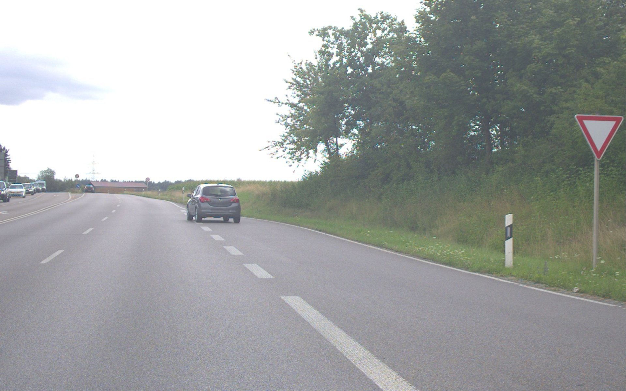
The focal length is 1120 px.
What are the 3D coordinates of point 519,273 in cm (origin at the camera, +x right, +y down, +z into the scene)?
(364, 143, 1953)

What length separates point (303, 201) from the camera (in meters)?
56.9

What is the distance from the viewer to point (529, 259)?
23.1 meters

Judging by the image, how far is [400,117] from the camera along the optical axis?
5006cm

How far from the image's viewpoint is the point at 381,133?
54.2 m

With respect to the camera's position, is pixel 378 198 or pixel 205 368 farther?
pixel 378 198

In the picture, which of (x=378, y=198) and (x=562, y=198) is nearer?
(x=562, y=198)

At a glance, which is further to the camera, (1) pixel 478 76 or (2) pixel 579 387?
(1) pixel 478 76

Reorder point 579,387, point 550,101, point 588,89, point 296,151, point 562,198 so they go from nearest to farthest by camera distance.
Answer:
1. point 579,387
2. point 562,198
3. point 588,89
4. point 550,101
5. point 296,151

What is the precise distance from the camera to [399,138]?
1979 inches

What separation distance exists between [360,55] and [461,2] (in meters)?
13.3

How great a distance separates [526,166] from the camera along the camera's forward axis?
37.1m

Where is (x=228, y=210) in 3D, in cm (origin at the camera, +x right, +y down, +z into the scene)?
(-308, 69, 4161)

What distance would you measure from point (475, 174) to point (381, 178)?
8.73 meters

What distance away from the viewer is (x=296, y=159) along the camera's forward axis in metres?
60.4

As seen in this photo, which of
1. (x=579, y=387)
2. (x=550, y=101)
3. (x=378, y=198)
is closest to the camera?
(x=579, y=387)

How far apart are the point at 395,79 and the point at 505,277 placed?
33401mm

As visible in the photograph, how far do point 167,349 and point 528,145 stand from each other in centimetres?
3261

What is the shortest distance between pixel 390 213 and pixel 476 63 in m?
7.43

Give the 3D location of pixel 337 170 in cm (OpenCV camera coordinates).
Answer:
(130, -104, 5462)

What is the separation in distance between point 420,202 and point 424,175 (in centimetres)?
418

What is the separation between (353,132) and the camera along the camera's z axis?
62.3 meters

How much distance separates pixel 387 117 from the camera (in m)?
52.5
